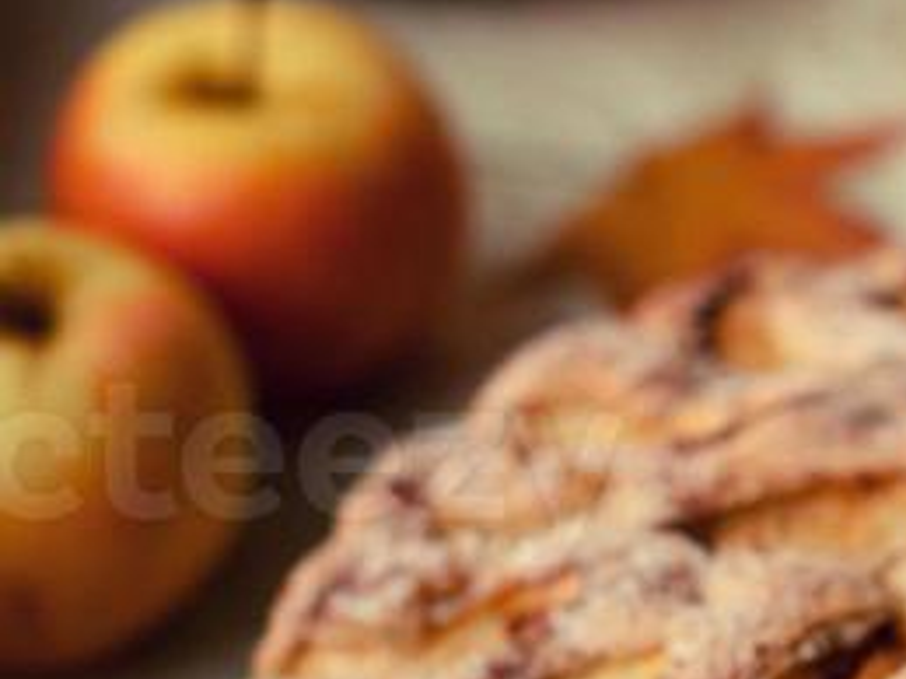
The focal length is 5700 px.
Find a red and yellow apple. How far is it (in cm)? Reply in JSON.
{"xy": [274, 180], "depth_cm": 94.2}
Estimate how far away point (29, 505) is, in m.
0.88
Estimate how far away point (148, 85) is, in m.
0.95
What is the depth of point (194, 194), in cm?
94.0
